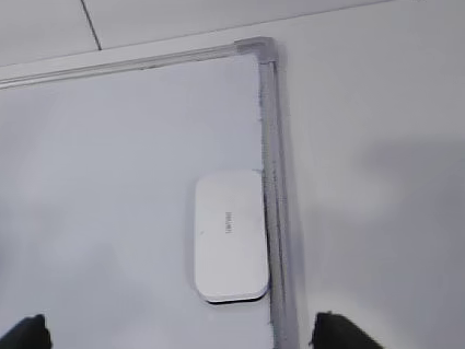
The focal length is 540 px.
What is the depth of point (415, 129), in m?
0.525
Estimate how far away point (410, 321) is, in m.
0.420
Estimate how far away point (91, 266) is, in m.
0.506
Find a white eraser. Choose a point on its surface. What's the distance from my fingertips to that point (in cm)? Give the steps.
Where the fingertips would meet: at (179, 348), depth ≈ 12.1 cm
White eraser: at (231, 267), depth ≈ 44.2 cm
Ahead = object depth - fingertip depth = 44.2 - 12.1 = 32.1 cm
Right of the fingertips ≈ 4.0 cm
Down from the fingertips ≈ 0.1 cm
Distance = √(ahead² + right² + down²) = √(32.1² + 4.0² + 0.1²) = 32.3 cm
